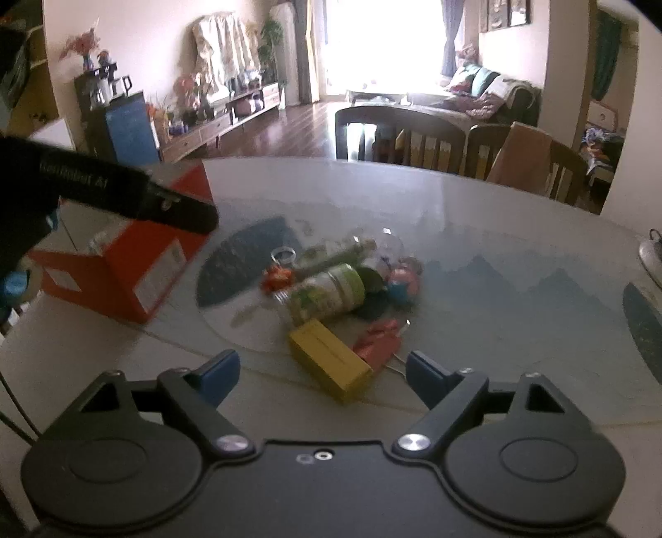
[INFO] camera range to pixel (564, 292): 32.2 centimeters
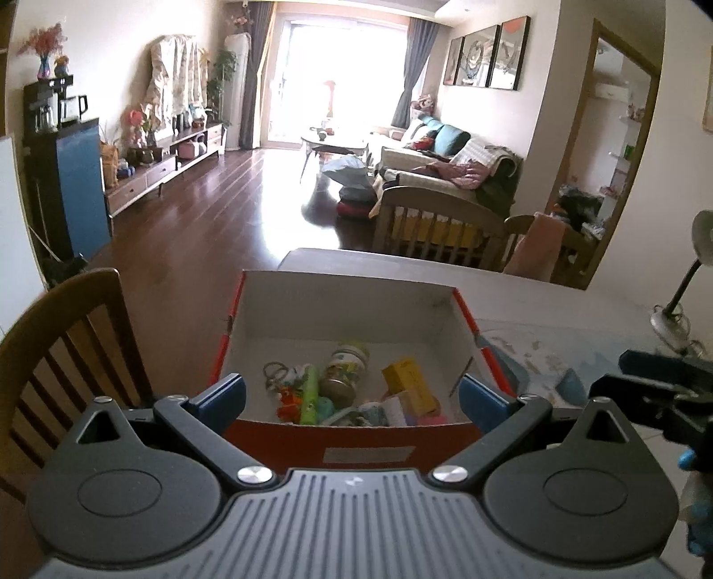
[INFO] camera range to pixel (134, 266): 178.8 centimeters
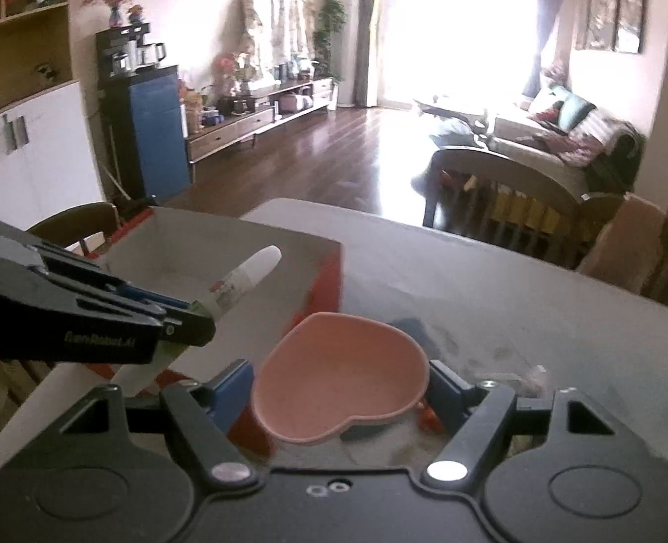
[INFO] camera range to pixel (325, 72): 417.7 centimeters
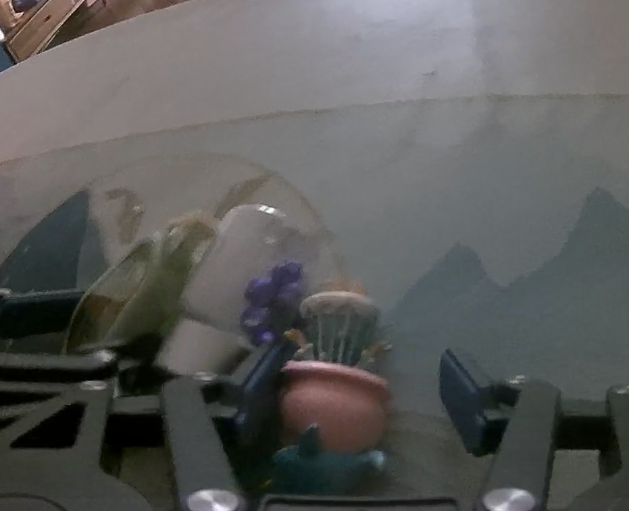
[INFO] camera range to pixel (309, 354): 14.4 centimeters
